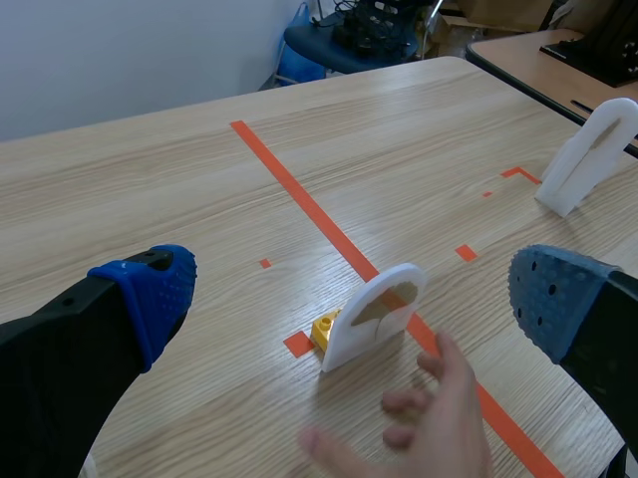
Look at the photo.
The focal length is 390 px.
For this image, determine the depth of the point at [495, 334]. (in cm) A rough figure will do. Don't use digits.
Answer: Thirty-six centimetres.
Which is closer: the point at [341, 277], the point at [153, 109]?
Answer: The point at [341, 277].
Work out how far the point at [30, 134] is from the camera's viewpoint. (in cm) A rough figure will do. Don't use digits.
Answer: Seventy-nine centimetres.
